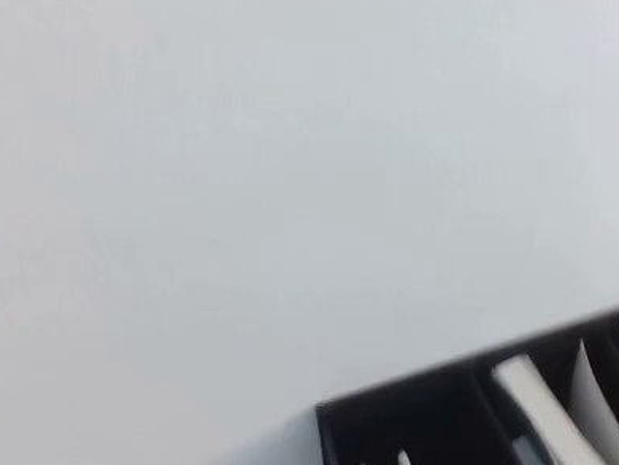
1. For this image, is the stand at pixel x=402, y=399 less than 200 millimeters away from the camera? (Y/N)
N
2. Distance of the surface at x=410, y=361 from the lens in mm? Just the number.
518
3. Need depth of the surface at x=519, y=402 from the camera. Report lengths in mm. Just the number.
500
4. depth of the surface at x=81, y=348
Report lengths in mm. Just the number.
445
5. From this vantage point, how far off is the surface at x=207, y=353 in mm? Just the number.
470
